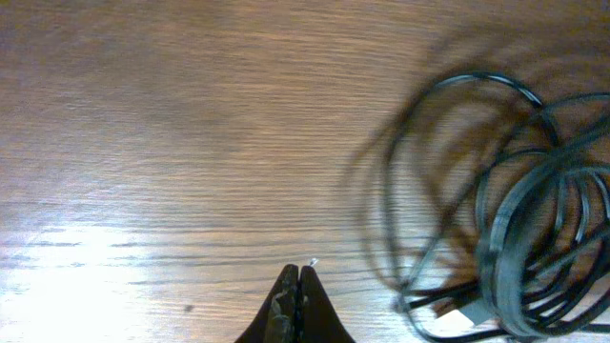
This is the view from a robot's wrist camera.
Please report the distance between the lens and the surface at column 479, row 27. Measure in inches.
about 4.6 in
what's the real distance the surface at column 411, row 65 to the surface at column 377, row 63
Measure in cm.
about 1.3 cm
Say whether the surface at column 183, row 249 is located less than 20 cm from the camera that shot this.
yep
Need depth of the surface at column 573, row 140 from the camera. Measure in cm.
about 13.3 cm
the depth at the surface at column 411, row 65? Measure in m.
about 0.121 m
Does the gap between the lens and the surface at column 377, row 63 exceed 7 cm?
yep
